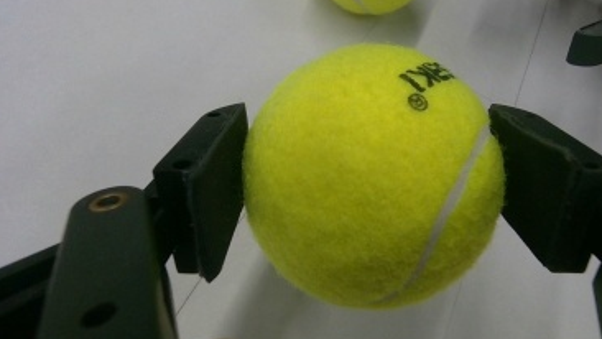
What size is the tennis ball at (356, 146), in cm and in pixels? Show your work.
Actual size: about 6.4 cm
Edge pixels: (313, 61), (430, 293)
Size in the image = sqrt((430 - 313)^2 + (293 - 61)^2) = 260 px
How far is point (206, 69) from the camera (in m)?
0.17
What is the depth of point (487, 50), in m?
0.22
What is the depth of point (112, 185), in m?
0.14
